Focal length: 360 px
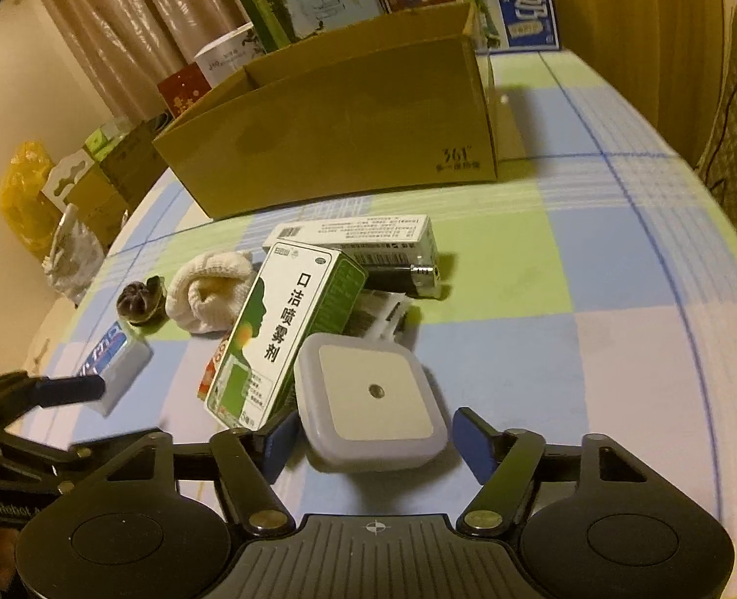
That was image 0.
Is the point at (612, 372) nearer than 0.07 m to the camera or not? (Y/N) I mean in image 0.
N
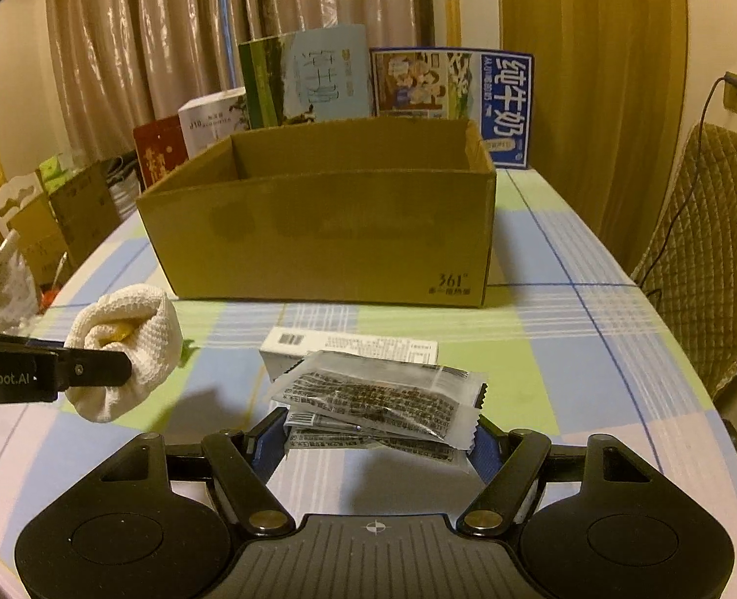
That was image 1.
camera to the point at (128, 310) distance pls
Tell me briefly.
Estimated at 0.173 m.
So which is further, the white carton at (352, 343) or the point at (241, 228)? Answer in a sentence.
The point at (241, 228) is further away.
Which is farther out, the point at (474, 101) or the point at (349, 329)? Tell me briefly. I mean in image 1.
The point at (474, 101), by depth.
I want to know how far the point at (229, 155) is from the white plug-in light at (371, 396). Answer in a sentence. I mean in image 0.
It comes to 0.286 m.
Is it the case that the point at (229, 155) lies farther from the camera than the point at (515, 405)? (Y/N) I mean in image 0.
Y
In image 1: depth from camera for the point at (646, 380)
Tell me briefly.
Close to 0.236 m.
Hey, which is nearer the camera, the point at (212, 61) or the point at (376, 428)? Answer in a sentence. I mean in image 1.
Pretty sure it's the point at (376, 428).
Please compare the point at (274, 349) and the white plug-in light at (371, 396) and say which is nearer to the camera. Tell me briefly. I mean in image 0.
The white plug-in light at (371, 396), I think.
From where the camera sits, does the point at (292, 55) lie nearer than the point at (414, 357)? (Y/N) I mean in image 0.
N
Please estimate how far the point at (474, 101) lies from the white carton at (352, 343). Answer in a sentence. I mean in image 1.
I get 0.515 m.
